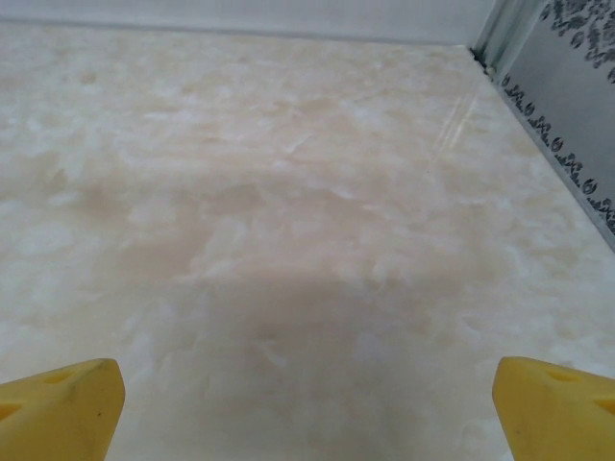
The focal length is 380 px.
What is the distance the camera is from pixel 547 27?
0.401 metres

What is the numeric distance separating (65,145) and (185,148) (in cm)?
8.1

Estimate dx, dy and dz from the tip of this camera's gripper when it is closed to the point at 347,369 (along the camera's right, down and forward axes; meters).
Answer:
(0.019, 0.032, 0.096)

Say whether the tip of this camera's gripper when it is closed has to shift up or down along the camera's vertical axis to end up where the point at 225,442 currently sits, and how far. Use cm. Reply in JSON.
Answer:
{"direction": "down", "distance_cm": 5.5}

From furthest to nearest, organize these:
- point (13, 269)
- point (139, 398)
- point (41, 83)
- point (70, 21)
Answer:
point (70, 21), point (41, 83), point (13, 269), point (139, 398)

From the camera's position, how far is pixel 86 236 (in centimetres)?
21.7

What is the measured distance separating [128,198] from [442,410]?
216mm

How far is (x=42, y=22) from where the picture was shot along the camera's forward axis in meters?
0.382

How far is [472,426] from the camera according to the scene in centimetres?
17.9

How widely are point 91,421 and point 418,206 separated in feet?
0.750

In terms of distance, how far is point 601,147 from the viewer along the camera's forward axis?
1.131 ft

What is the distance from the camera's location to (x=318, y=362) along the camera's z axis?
189 millimetres

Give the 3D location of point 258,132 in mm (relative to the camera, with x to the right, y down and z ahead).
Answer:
(-37, -79, 291)

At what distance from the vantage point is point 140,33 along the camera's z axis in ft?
1.179

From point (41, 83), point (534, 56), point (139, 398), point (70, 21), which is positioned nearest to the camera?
point (139, 398)

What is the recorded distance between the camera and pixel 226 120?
295 mm

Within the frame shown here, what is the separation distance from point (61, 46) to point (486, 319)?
402mm

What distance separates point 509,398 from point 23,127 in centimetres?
32.6

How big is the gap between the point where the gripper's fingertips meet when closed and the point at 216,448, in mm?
97

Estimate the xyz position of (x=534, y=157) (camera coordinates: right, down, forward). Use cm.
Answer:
(19.0, -6.4, 31.4)

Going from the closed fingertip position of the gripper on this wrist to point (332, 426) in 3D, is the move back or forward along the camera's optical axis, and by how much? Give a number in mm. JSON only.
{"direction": "forward", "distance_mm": 79}

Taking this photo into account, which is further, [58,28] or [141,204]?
[58,28]

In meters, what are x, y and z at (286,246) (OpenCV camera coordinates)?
(-0.013, 0.007, 0.230)

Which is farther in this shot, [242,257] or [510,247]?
[510,247]

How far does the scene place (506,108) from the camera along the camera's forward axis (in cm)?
35.8

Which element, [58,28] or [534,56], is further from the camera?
[534,56]

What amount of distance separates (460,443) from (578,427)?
0.417 ft
